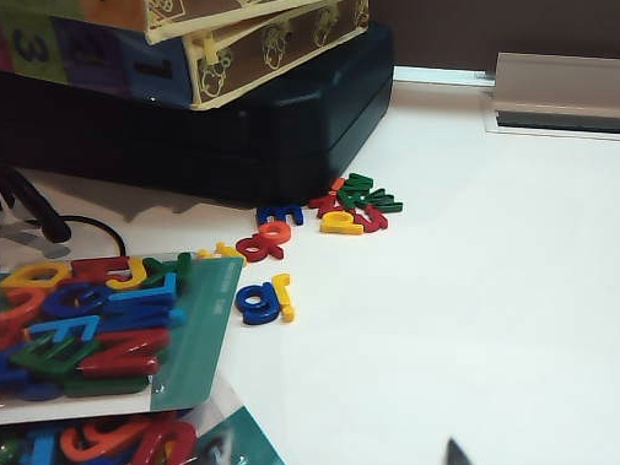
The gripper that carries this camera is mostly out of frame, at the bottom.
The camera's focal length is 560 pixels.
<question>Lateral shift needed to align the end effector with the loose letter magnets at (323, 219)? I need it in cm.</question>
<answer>left by 4.3 centimetres</answer>
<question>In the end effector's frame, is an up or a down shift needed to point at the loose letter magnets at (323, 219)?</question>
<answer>down</answer>
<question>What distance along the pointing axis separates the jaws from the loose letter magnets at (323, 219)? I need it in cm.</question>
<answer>approximately 30.8 centimetres</answer>
